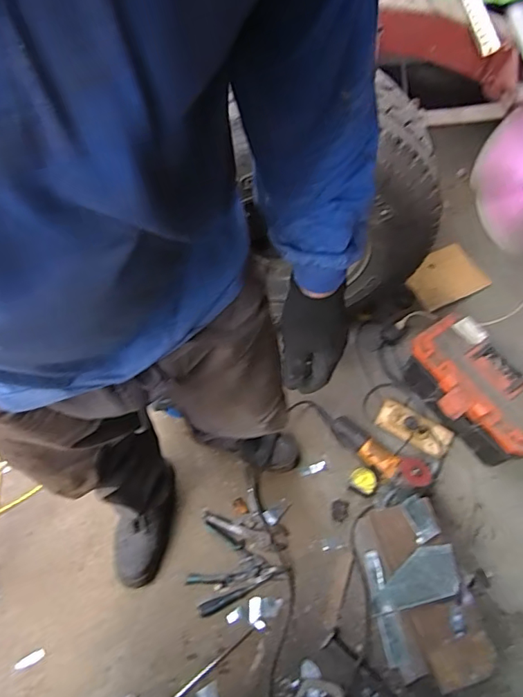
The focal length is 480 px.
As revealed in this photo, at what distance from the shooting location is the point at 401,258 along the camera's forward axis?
1.21 meters

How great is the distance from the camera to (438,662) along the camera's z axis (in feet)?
2.98

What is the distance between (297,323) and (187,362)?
0.14 meters

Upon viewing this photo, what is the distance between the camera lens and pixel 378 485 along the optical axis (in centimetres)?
127.6

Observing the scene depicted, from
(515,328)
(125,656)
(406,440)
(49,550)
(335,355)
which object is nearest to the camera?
(335,355)

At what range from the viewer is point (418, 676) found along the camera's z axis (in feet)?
3.57

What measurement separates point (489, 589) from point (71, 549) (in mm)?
1030

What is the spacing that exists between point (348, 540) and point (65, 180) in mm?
1190

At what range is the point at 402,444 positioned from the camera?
52.63 inches

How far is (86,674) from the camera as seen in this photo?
41.32 inches

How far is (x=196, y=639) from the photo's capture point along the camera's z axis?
1101 mm

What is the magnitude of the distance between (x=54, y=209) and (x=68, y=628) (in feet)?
3.79

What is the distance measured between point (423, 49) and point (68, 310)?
129.6 cm

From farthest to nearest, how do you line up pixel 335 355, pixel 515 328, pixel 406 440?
pixel 515 328, pixel 406 440, pixel 335 355

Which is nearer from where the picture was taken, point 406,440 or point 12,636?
point 12,636

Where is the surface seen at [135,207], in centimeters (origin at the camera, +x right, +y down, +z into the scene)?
(-6.7, -7.5, 25.8)

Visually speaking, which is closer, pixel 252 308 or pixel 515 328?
pixel 252 308

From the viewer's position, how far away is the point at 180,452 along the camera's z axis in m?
1.33

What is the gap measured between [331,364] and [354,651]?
2.793ft

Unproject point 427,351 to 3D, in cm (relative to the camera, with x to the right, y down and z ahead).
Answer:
(44.3, 0.8, 129.1)

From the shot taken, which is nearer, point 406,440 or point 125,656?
point 125,656

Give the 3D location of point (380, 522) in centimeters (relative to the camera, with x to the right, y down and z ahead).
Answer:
(25.9, 38.0, 105.8)

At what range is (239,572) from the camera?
3.837 ft
